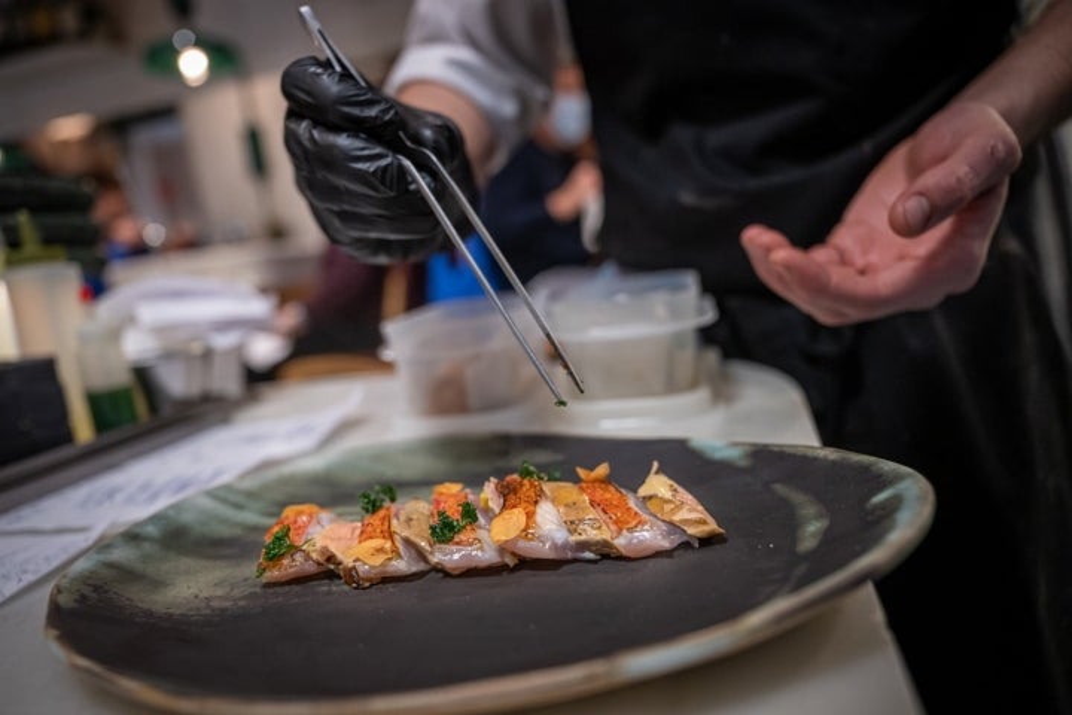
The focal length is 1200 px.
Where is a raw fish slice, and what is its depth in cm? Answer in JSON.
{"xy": [459, 542], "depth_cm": 41.4}
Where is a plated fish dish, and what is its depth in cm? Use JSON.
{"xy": [484, 529], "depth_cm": 42.4}
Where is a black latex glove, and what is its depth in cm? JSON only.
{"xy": [369, 164], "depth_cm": 49.2}
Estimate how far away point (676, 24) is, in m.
0.649
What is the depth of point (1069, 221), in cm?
63.2
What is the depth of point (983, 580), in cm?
56.7
